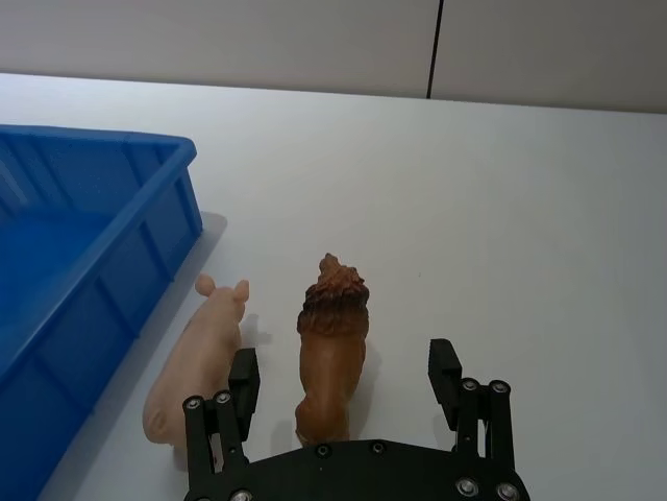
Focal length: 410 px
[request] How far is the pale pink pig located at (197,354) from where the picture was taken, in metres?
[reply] Somewhere near 0.183 m.
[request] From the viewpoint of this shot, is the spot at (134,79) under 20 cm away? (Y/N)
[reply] N
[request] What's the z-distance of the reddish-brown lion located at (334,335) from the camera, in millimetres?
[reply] I'd say 176 mm.
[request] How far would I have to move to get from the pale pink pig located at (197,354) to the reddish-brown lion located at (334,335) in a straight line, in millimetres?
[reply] roughly 62 mm
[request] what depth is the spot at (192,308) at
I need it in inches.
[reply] Roughly 10.4 in.
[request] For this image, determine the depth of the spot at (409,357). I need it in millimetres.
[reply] Roughly 237 mm from the viewpoint.
